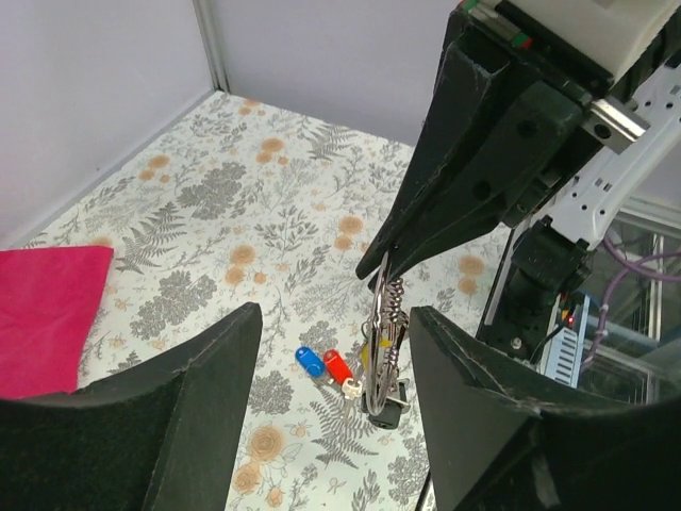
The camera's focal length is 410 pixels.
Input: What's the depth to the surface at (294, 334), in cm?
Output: About 56.9 centimeters
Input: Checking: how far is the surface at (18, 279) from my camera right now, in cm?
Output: About 60.4 centimeters
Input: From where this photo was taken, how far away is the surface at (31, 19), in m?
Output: About 0.599 meters
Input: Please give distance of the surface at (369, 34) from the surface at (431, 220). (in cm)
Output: About 69.1 centimeters
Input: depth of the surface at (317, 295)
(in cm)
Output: About 60.8 centimeters
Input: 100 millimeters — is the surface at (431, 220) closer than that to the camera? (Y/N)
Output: N
